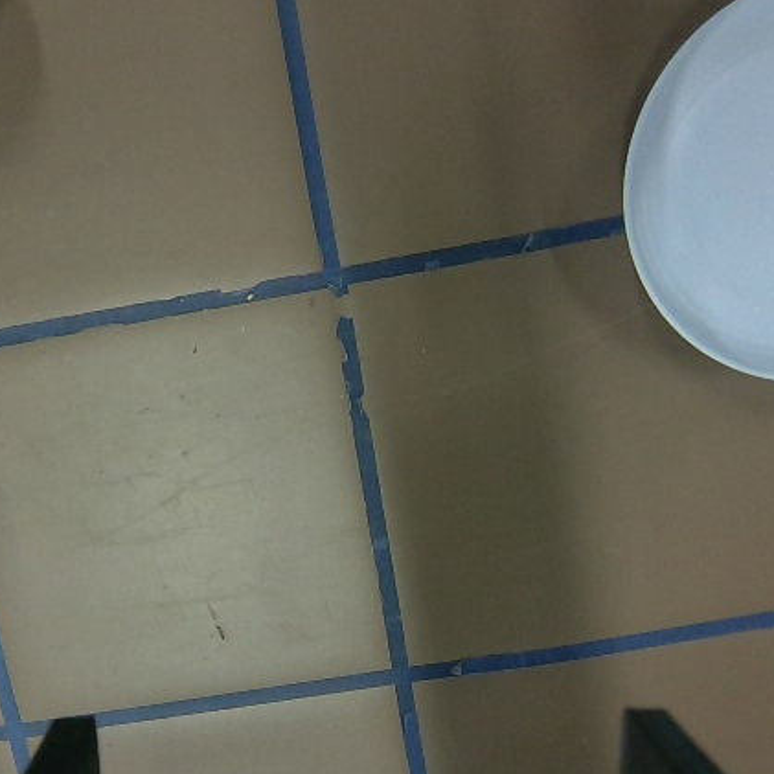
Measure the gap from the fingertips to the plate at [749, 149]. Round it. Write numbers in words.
Forty-two centimetres
